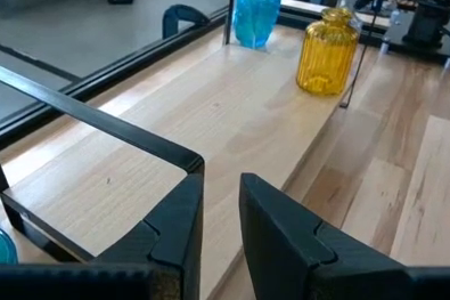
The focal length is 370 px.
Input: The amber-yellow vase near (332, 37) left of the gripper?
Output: nope
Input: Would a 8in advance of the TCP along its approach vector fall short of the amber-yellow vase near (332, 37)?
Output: yep
